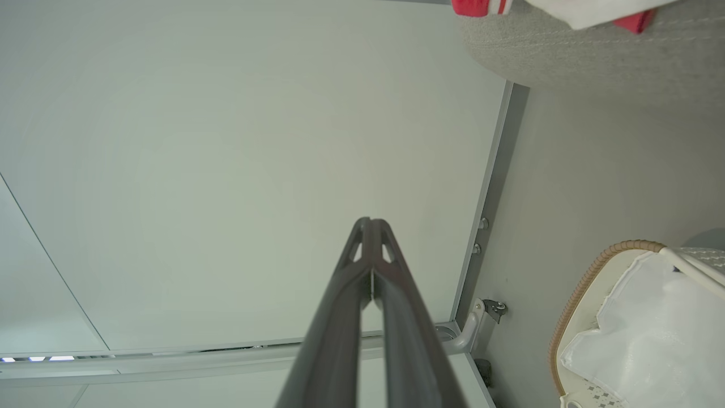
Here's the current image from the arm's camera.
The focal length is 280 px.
- the spot at pixel (320, 134) compared to the spot at pixel (311, 32), nearer: the spot at pixel (311, 32)
- range to the spot at pixel (592, 112): 50.0 centimeters
- the spot at pixel (628, 20) z-depth: 13.4 centimeters
- camera-to-spot at pixel (442, 123) distance: 65.6 centimeters
- the spot at pixel (148, 214) depth (from camera): 67.7 centimeters
